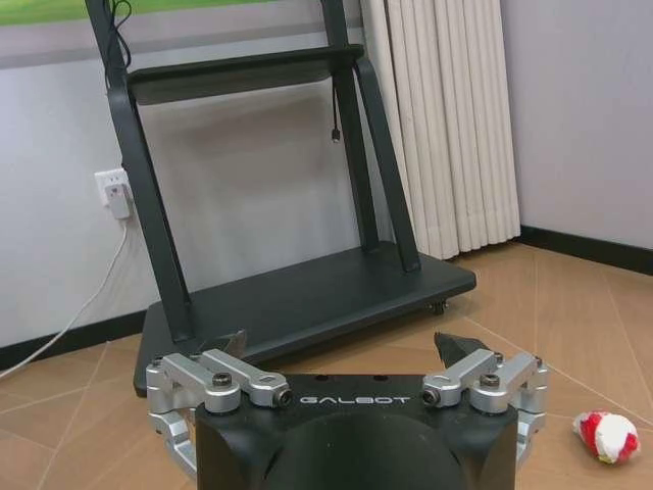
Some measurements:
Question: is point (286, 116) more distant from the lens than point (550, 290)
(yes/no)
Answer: Yes

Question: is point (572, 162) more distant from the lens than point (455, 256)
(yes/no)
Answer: No

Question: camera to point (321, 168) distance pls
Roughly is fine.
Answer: The image puts point (321, 168) at a depth of 115 cm.

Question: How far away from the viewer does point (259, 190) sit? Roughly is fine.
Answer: Along the camera's viewing axis, point (259, 190) is 111 cm out.

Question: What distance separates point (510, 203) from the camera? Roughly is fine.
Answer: The z-distance from the camera to point (510, 203) is 117 cm.

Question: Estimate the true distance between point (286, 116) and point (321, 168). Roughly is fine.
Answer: A string stretched from point (286, 116) to point (321, 168) would measure 17 cm.

